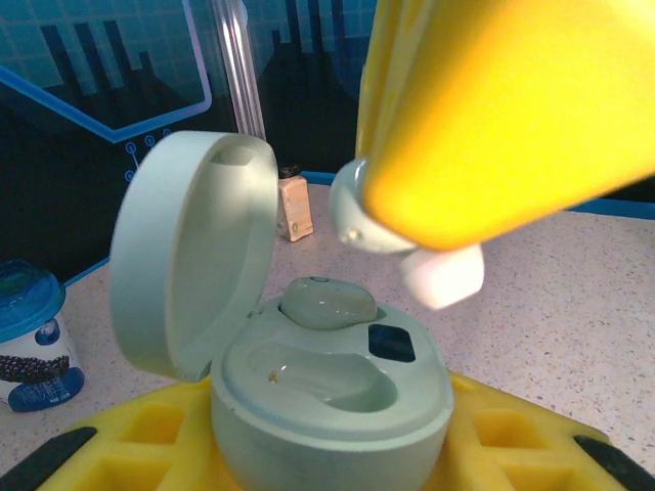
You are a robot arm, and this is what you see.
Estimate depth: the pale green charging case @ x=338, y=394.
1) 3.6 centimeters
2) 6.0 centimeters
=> 2
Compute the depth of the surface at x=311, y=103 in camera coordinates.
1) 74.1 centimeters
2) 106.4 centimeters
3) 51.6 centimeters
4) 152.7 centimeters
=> 1
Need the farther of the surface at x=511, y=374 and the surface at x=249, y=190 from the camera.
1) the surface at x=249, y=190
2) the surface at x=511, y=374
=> 2
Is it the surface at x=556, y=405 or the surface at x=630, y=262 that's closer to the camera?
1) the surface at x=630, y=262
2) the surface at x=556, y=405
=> 2
